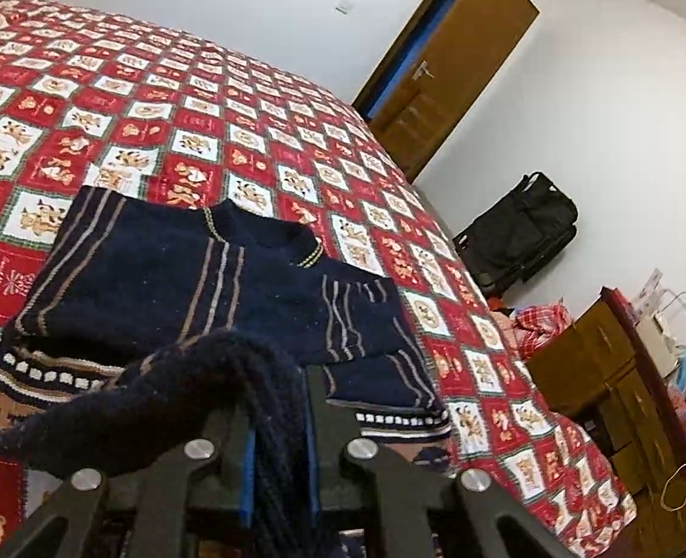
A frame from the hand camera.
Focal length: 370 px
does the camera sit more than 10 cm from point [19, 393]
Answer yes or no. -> Yes
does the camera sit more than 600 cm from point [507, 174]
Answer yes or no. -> No
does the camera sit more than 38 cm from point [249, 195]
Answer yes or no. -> Yes
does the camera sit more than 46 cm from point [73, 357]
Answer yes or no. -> No
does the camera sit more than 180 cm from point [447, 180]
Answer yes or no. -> Yes
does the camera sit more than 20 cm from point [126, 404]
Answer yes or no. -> No
